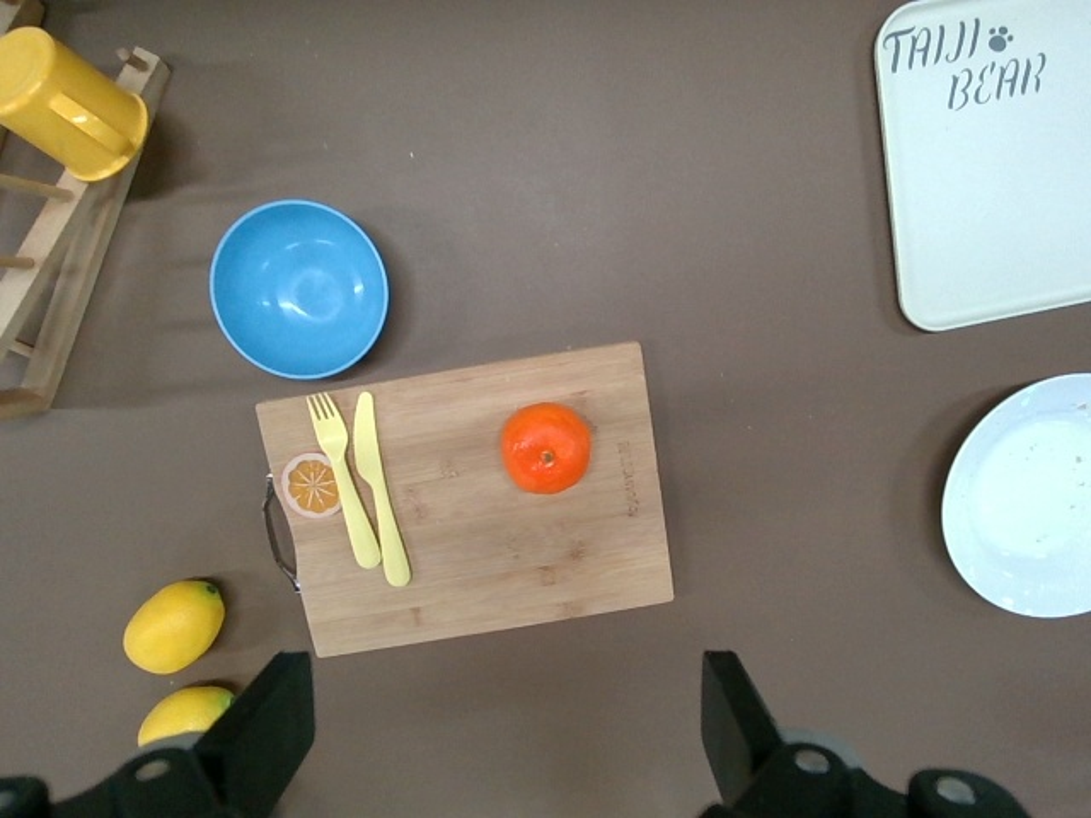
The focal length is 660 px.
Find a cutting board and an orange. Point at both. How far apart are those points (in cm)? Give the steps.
Cutting board: pixel (502, 554), depth ≈ 58.3 cm
Orange: pixel (542, 438), depth ≈ 50.7 cm
Gap across the image ≈ 11.1 cm
Depth gap = 58.3 - 50.7 = 7.6 cm
Straight-line distance = √(gap across the image² + depth gap²) = √(11.1² + 7.6²) = 13.5 cm
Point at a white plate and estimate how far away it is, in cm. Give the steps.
Pixel: (1016, 495)
Edge pixels: (1016, 394), (1016, 612)
Apparent size = 612 - 394 = 218 px
True size ≈ 20.3 cm
Depth = focal length × true size / apparent size = 660 × 20.3 / 218 = 61.5 cm
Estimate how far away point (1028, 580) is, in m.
0.61
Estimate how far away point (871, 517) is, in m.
0.60
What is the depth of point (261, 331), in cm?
52.2
